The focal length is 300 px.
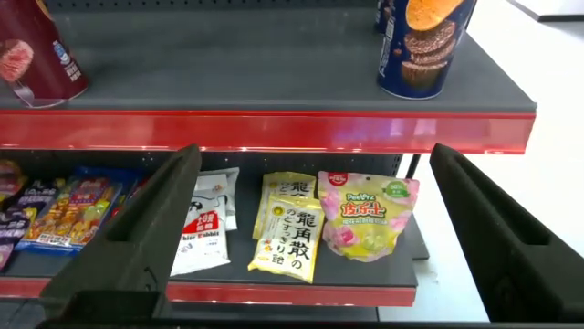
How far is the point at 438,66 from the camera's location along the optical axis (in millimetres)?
279

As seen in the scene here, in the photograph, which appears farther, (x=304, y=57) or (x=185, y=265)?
(x=185, y=265)

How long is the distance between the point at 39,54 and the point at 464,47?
448 millimetres

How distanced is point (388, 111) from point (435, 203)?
1.320 metres

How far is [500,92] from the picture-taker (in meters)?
0.298

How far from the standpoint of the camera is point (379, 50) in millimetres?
376

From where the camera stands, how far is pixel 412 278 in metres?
0.657

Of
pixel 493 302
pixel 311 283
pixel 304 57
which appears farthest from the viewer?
pixel 311 283

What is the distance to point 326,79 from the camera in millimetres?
323

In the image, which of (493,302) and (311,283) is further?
(311,283)

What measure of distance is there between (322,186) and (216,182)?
0.276m

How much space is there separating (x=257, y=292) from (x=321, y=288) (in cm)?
13.3

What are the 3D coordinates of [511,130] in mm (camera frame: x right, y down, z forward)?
(215, -34, 288)

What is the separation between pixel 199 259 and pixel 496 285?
61.4cm

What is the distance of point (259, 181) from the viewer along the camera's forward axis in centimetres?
80.3

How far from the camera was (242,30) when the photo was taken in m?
0.437

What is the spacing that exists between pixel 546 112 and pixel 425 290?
158.4 centimetres

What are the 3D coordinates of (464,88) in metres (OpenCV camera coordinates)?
(0.181, -0.079, 0.307)

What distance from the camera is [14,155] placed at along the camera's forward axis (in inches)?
31.39

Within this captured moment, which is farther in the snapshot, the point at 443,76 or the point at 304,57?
the point at 304,57

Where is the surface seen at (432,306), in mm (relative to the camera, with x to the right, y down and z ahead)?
(555, 550, 1163)

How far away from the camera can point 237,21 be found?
18.33 inches

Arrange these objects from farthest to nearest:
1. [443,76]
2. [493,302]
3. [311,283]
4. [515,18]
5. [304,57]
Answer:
[515,18] > [311,283] > [304,57] > [443,76] > [493,302]
